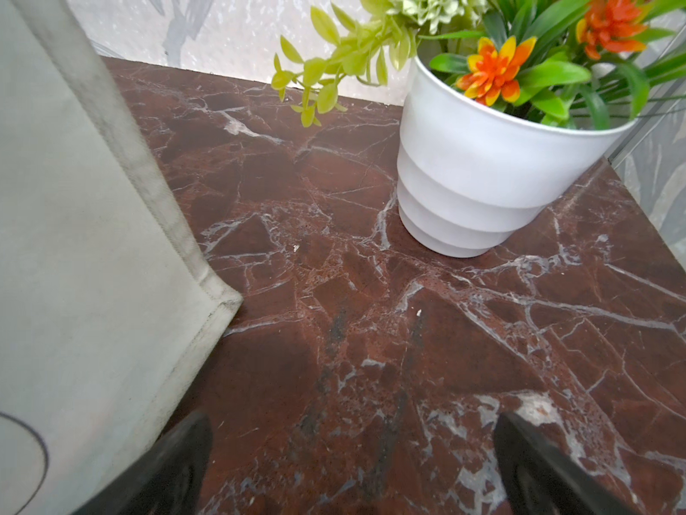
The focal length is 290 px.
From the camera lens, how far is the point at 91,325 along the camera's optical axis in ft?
0.395

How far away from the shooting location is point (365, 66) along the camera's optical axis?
160 millimetres

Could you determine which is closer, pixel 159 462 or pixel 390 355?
pixel 159 462

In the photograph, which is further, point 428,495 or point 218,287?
point 218,287

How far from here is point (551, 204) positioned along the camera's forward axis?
0.940 ft

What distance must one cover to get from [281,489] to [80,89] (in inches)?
6.54

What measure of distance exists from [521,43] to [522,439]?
0.157 meters

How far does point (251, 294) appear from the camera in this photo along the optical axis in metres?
0.199

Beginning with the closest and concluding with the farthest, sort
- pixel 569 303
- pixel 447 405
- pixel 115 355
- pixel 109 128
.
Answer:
pixel 109 128, pixel 115 355, pixel 447 405, pixel 569 303

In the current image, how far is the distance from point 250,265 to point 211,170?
0.361 feet

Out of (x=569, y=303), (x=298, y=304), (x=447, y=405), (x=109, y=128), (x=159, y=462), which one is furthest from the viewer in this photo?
(x=569, y=303)

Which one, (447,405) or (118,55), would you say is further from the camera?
(118,55)

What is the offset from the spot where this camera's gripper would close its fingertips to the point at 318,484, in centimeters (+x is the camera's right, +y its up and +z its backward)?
(-1.5, -5.3, -4.7)

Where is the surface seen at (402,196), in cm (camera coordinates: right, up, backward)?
(4.7, 4.4, -22.7)

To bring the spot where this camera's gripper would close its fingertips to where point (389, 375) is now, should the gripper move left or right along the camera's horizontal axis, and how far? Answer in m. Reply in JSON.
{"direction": "right", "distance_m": 0.026}

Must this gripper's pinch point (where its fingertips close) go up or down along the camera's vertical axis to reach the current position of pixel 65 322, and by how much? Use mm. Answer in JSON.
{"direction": "up", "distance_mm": 28}

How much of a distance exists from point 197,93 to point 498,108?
0.333 metres

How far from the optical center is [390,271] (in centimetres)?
22.0

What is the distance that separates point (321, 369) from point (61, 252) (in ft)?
0.420

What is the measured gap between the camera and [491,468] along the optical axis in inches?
5.97

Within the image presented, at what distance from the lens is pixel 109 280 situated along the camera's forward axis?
0.121 m

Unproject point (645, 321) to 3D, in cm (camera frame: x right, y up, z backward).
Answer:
(23.4, -4.6, -21.6)

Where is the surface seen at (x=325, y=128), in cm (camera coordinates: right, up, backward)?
(-1.9, 13.5, -32.6)

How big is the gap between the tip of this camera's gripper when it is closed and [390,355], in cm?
9.2

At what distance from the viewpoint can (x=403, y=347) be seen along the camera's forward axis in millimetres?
187

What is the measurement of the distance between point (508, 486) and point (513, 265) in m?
0.185

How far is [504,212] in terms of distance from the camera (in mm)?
177
